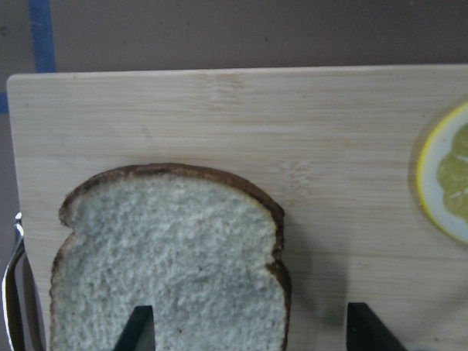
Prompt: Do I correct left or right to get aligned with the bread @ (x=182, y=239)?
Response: Left.

